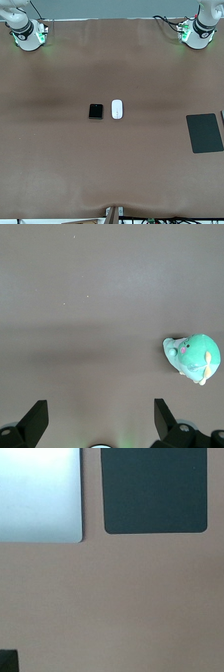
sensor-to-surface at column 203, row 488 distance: 57.7 centimeters
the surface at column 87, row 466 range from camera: 59.3 centimeters
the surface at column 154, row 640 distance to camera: 65.5 centimeters
